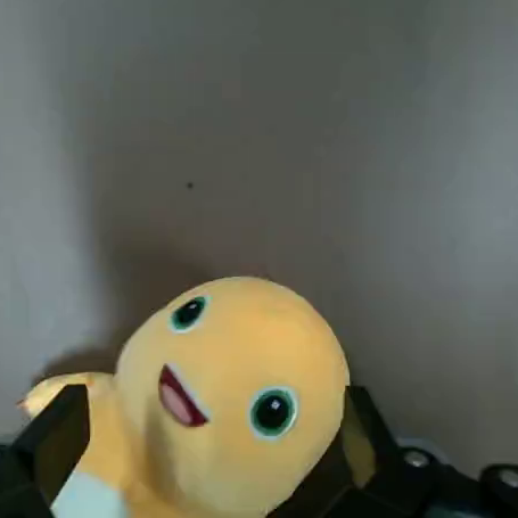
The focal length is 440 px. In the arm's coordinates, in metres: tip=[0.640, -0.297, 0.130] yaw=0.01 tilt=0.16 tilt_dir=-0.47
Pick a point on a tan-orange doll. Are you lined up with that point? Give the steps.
Tan-orange doll: at (219, 410)
Going straight down, the gripper lands at: (218, 394)
Error right in the image ≈ -0.002 m
Error up in the image ≈ 0.009 m, after correcting for the viewing angle (in raw pixels, the point is below the landing spot)
Image right, in the arm's axes = (cos(yaw), sin(yaw)) = (cos(0.01), sin(0.01)) = (1.000, 0.010)
Image up, in the arm's axes = (-sin(yaw), cos(yaw)) = (-0.010, 1.000)
Move = error right * image right + error up * image up = -0.002 * (1.000, 0.010) + 0.009 * (-0.010, 1.000) = (-0.002, 0.009) m
Target = tip + move = (0.640, -0.297) + (-0.002, 0.009) = (0.638, -0.288) m
Distance to move = sqrt((-0.002)^2 + 0.009^2) = 0.009 m
Lined up (within 0.02 m)? 0.009 < 0.02, so yes
